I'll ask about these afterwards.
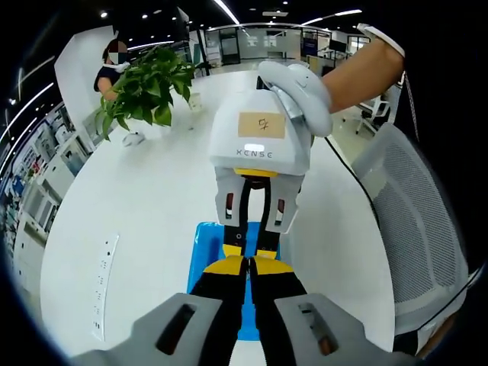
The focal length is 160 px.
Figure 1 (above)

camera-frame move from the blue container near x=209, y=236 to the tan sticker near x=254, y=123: 6.7 cm right, 11.8 cm up and 16.5 cm back
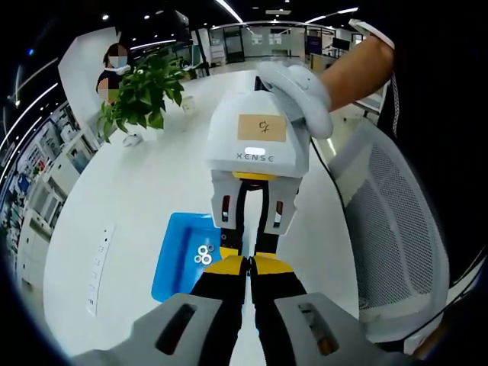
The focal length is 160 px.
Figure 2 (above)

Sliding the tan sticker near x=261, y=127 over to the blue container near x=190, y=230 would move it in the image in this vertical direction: down.
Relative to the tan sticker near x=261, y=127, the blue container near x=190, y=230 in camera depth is farther.
